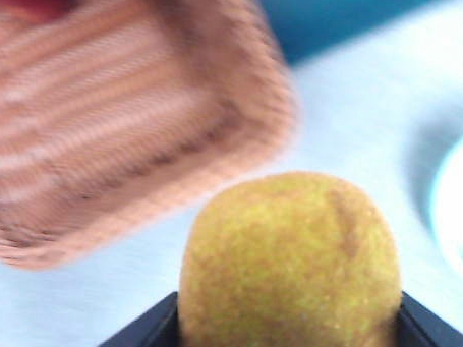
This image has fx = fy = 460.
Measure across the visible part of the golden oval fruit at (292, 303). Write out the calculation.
Real size ≈ 5.0 cm
Edge pixels: (178, 303), (399, 303)
Size in the image = 399 − 178 = 221 px
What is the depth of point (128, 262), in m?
0.33
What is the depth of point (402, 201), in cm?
34.7
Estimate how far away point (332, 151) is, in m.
0.34
